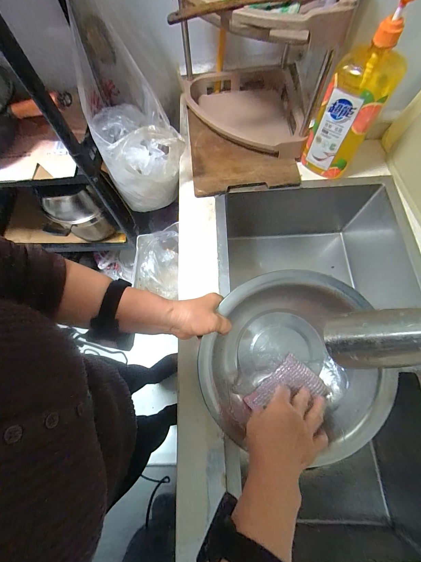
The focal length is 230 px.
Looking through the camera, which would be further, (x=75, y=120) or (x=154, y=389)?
(x=154, y=389)

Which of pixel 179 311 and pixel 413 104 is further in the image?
pixel 413 104

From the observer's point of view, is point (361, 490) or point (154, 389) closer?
point (361, 490)

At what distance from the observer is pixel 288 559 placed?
20.3 cm

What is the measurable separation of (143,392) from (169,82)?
1256mm

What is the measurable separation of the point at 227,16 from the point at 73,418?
63.9cm

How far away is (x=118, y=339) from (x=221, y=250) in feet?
0.943

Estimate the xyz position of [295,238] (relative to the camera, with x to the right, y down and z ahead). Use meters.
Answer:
(0.272, -0.130, 0.766)

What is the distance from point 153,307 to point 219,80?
28.36 inches

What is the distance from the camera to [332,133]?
51.4 cm

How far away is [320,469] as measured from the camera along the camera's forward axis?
53.2 centimetres

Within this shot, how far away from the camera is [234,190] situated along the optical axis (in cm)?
58.7

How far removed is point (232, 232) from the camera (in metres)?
0.755

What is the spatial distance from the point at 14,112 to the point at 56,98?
134 millimetres

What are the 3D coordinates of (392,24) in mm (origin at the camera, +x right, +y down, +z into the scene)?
(273, -383, 378)

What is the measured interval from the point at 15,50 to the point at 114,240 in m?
0.604

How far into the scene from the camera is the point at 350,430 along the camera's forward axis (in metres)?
0.345

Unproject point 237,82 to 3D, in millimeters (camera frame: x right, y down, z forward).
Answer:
(76, -567, 702)

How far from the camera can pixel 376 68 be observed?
17.10 inches

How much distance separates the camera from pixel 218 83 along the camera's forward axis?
70.1 cm

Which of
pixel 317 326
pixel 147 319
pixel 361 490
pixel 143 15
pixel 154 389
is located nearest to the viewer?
pixel 147 319

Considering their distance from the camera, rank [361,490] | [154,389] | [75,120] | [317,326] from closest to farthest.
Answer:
1. [317,326]
2. [361,490]
3. [75,120]
4. [154,389]

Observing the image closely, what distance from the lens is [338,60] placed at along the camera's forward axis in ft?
1.428
